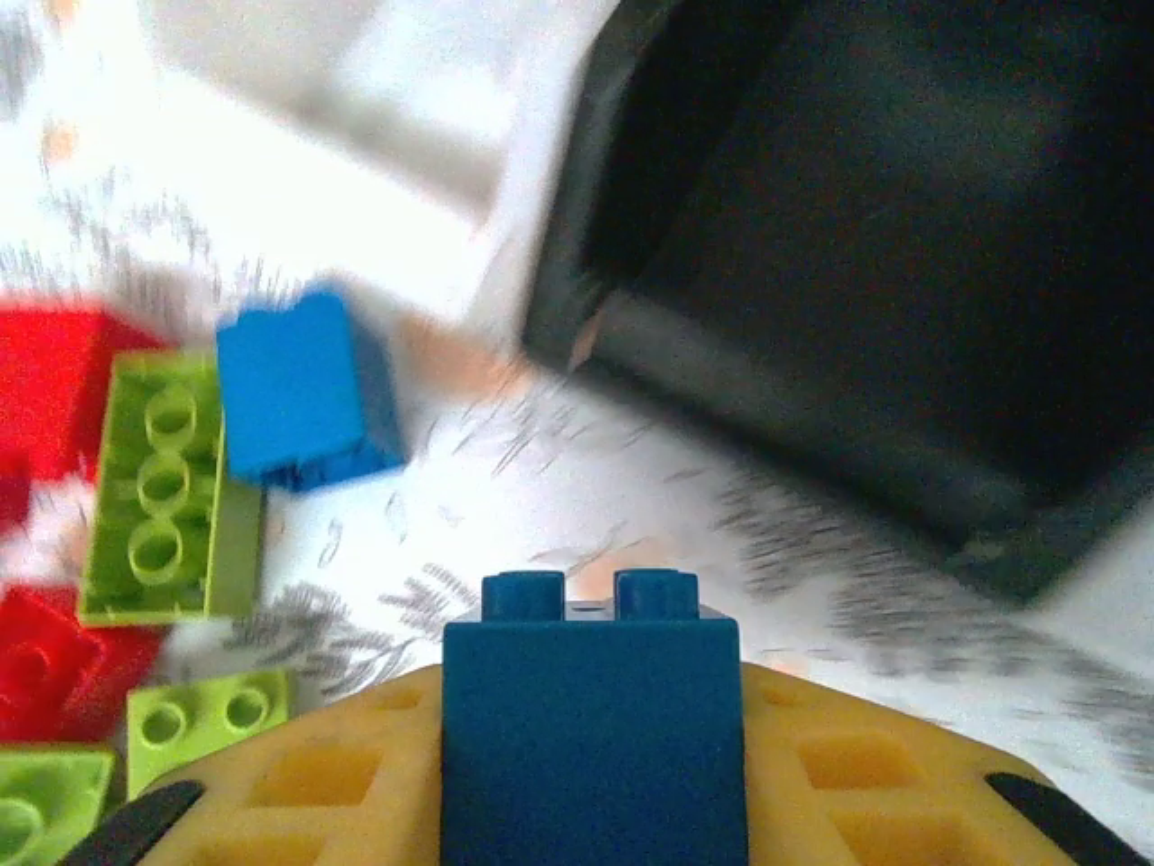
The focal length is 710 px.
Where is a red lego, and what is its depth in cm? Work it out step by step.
Pixel: (58, 352)
Edge pixels: (82, 309), (82, 469)
Apparent size = 469 - 309 = 160 px
Physical size: about 3.9 cm
Distance = focal length * physical size / apparent size = 710 * 3.9 / 160 = 17.3 cm
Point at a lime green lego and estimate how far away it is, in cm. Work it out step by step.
Pixel: (174, 554)
Edge pixels: (166, 623), (184, 354)
Apparent size = sqrt((184 - 166)^2 + (623 - 354)^2) = 270 px
Physical size: about 6.5 cm
Distance = focal length * physical size / apparent size = 710 * 6.5 / 270 = 17.1 cm
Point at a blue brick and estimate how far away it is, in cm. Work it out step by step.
Pixel: (595, 747)
Edge pixels: (444, 718), (741, 718)
Apparent size = 741 - 444 = 297 px
Physical size: about 3.1 cm
Distance = focal length * physical size / apparent size = 710 * 3.1 / 297 = 7.4 cm
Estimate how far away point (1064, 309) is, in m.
0.180
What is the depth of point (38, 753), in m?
0.144
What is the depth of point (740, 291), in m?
0.188
